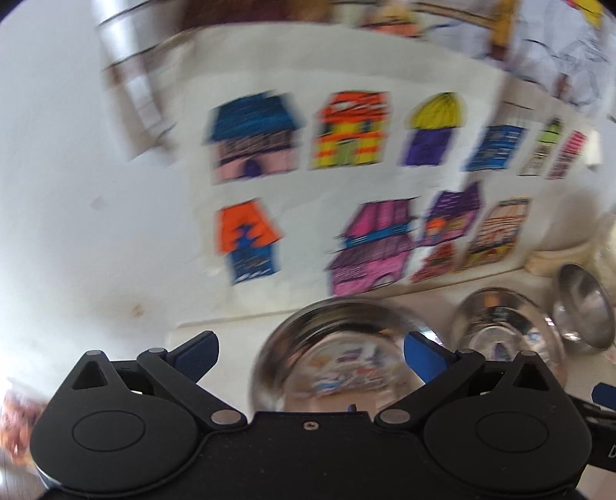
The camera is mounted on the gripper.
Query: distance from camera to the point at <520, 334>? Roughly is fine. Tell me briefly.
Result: 267mm, roughly.
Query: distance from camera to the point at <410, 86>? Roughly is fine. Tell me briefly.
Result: 122mm, roughly.
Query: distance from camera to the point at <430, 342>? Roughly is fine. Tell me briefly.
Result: 113mm, roughly.
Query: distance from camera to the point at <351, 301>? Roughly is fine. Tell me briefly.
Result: 262mm, roughly.
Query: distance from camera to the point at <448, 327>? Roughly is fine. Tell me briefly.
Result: 277mm, roughly.
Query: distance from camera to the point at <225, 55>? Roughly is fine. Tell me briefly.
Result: 96mm, roughly.
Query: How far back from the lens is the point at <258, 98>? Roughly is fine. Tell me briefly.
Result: The camera is 116mm from the point at <258, 98>.
